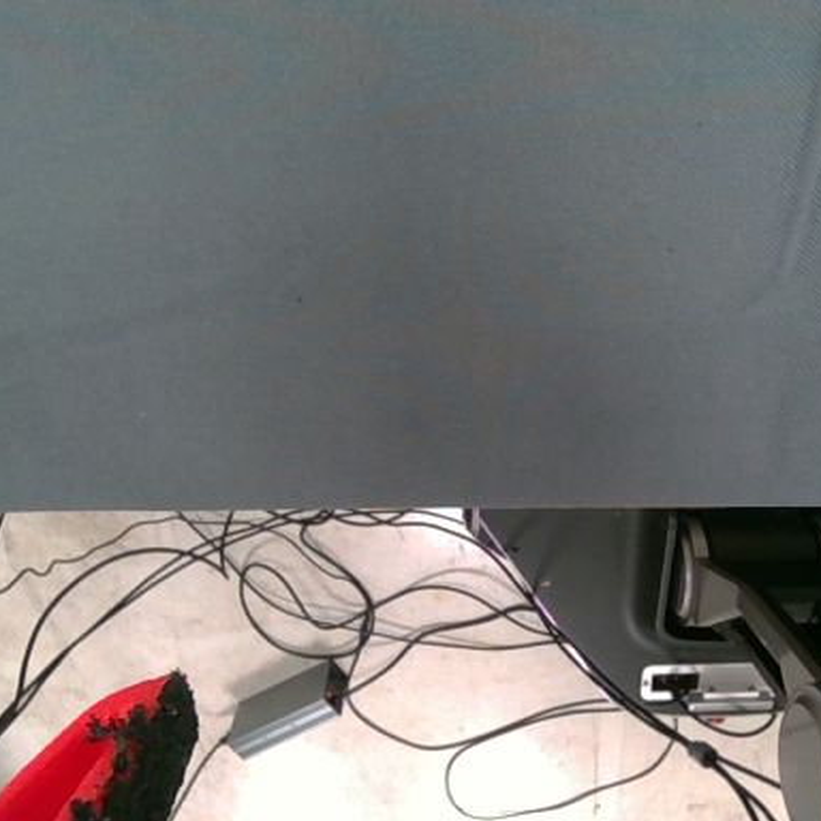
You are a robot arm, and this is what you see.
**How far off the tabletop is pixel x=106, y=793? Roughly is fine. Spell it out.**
Seventeen centimetres

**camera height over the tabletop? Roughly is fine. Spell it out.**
Twenty-two centimetres

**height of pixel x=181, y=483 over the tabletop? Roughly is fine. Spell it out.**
Zero centimetres

